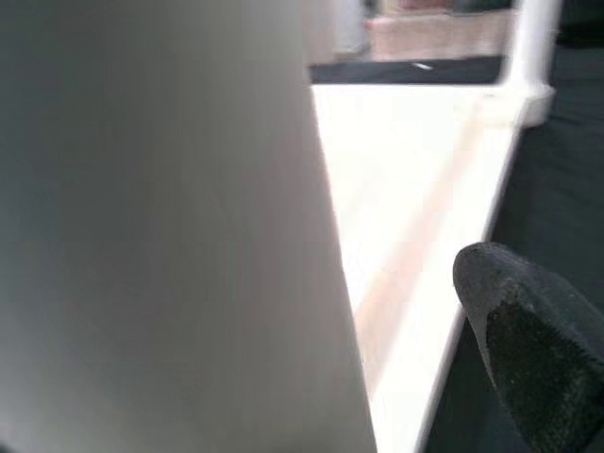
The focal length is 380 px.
Behind the spot at (152, 241), at a greater camera distance, sits the spot at (469, 54), by 0.899 m.
Between the spot at (75, 75) and the spot at (527, 342), the object deeper in the scene is the spot at (527, 342).
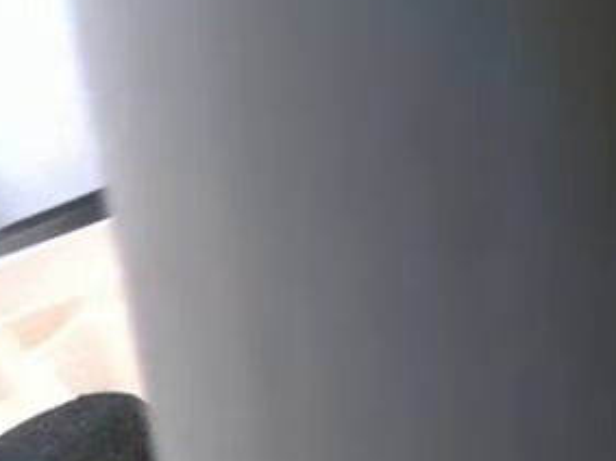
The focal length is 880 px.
Behind the leg at pixel (543, 333), at a greater camera distance, sits the spot at (109, 459), by 0.032 m.
Between the spot at (432, 285) and the spot at (42, 290), the object deeper in the scene is the spot at (42, 290).
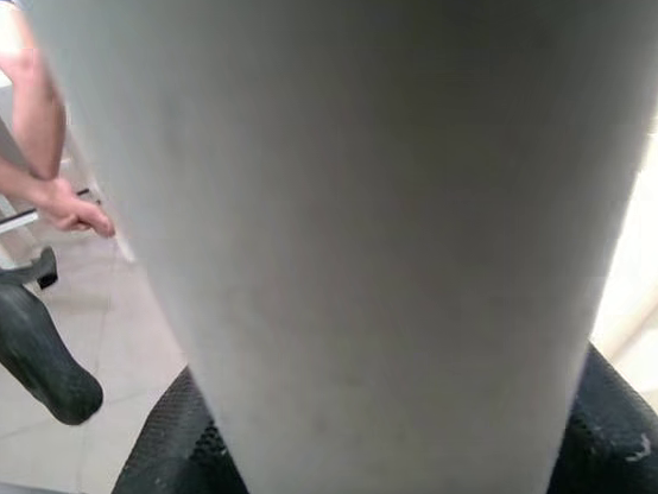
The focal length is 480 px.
Behind the spot at (466, 40), at a greater camera distance, sits the leg at pixel (36, 109), by 0.884 m.
Between the spot at (69, 11) and the spot at (159, 424), the object deeper in the scene is the spot at (159, 424).
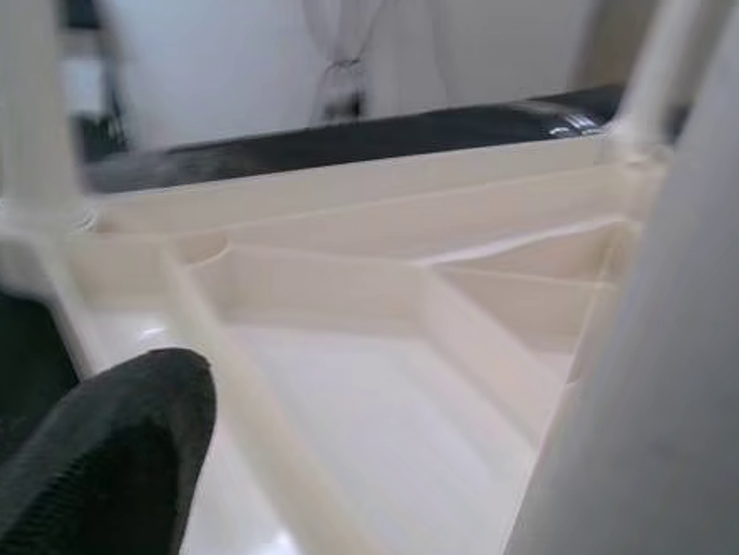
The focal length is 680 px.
Between the spot at (684, 495) and the spot at (168, 530), the object deeper in the scene is the spot at (168, 530).
